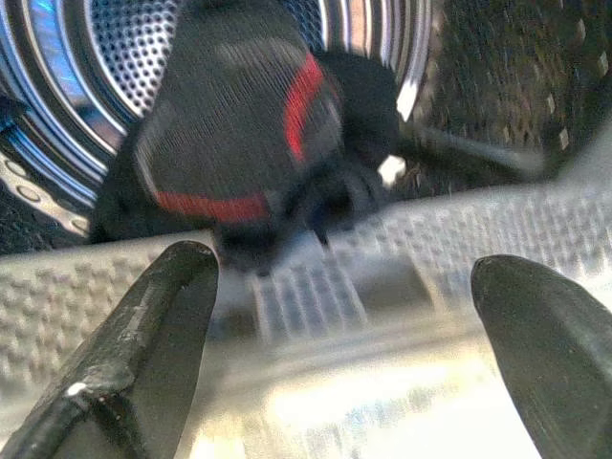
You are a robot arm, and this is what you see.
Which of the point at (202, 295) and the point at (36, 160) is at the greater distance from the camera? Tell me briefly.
Farther: the point at (36, 160)

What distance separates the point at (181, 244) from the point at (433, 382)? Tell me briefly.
Estimated: 8.7 cm.

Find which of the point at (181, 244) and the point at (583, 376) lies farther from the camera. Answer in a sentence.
That would be the point at (181, 244).

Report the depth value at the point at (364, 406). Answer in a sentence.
That's 11.6 cm.

